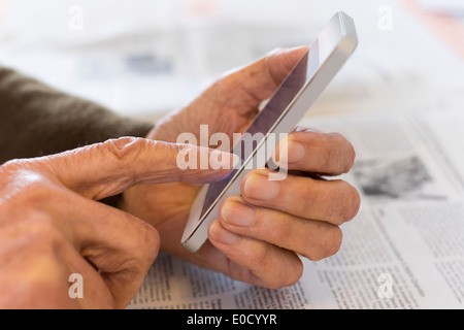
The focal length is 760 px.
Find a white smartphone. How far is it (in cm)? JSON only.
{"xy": [276, 121], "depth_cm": 32.2}
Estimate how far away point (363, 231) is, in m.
0.41
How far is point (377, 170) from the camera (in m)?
0.46
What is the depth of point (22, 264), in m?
0.28
